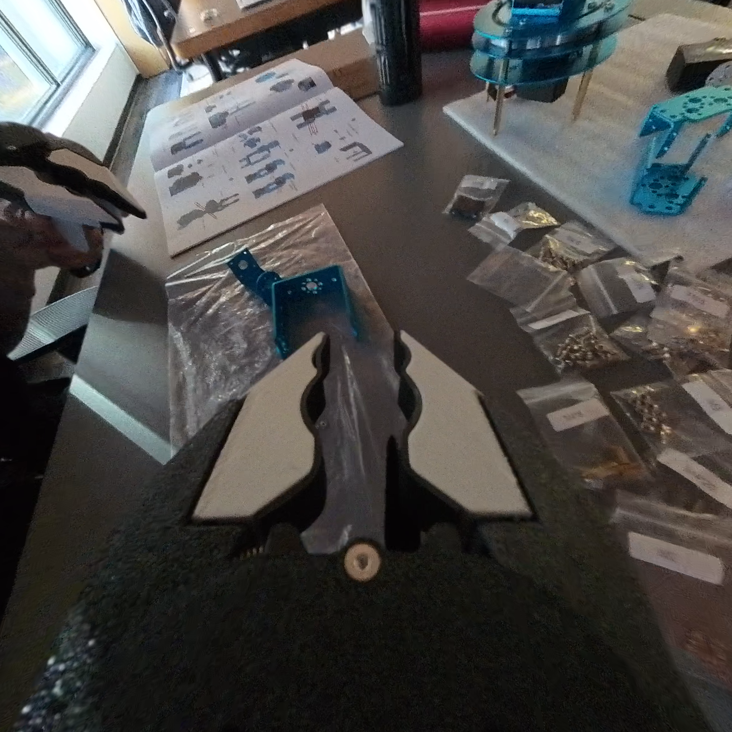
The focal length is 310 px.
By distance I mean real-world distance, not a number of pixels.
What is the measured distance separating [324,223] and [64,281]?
2.298m

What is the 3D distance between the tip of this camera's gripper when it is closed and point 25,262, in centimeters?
41.1

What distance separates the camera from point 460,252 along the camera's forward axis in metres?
0.248

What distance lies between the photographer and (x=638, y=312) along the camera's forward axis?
19.0 cm

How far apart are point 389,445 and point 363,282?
0.448ft

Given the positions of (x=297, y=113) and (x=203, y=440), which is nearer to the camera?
(x=203, y=440)

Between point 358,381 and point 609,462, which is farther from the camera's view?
point 358,381

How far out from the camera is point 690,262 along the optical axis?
197 mm

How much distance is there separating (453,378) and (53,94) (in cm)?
408.3

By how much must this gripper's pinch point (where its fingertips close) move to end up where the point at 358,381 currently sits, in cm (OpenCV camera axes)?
(-0.4, 2.6, 5.7)

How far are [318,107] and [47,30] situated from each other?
14.527ft

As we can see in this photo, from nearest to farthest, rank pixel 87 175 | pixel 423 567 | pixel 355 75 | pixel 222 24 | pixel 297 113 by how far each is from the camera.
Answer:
pixel 423 567, pixel 87 175, pixel 297 113, pixel 355 75, pixel 222 24

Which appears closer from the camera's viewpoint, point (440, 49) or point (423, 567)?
point (423, 567)

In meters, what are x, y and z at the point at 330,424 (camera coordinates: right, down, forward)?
(-0.023, 0.038, 0.197)

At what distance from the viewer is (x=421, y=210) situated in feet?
0.931

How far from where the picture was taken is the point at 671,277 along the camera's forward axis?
19.1 cm

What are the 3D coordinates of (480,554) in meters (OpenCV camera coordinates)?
(0.023, 0.037, 0.061)

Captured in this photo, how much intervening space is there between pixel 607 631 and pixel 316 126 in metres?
0.513

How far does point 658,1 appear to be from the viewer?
1.253 ft

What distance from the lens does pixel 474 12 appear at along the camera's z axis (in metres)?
0.386

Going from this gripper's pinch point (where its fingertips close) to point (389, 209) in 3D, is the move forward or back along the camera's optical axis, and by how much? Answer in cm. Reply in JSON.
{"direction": "forward", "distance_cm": 14.1}

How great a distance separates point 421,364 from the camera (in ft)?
0.358

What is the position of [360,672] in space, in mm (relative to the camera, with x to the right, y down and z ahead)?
(-1, 40, 40)

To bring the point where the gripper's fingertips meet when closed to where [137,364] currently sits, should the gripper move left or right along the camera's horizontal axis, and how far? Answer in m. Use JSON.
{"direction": "left", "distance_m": 0.194}

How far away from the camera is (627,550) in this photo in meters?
0.137

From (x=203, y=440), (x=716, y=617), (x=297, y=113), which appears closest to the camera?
(x=203, y=440)

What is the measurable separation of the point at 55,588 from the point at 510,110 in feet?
1.786
